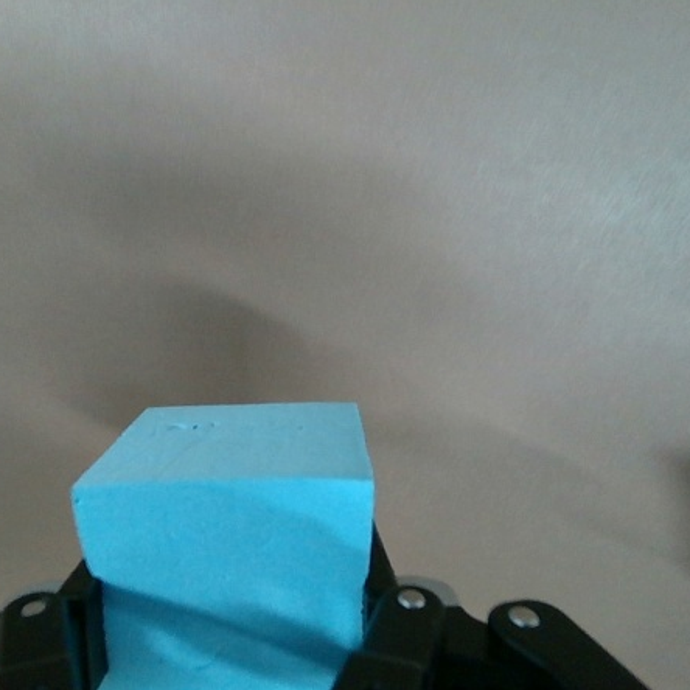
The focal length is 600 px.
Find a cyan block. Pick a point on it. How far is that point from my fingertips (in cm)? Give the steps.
Where the fingertips would meet: at (242, 541), depth: about 16.4 cm
Cyan block: at (224, 515), depth: about 11.6 cm
Ahead = object depth - fingertip depth = 11.6 - 16.4 = -4.8 cm
Right of the fingertips: about 0.0 cm
Down from the fingertips: about -2.2 cm
Distance = sqrt(ahead^2 + right^2 + down^2) = sqrt((-4.8)^2 + 0.0^2 + (-2.2)^2) = 5.3 cm
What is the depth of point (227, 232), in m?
0.25
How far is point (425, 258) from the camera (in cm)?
24.0
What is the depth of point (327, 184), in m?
0.24
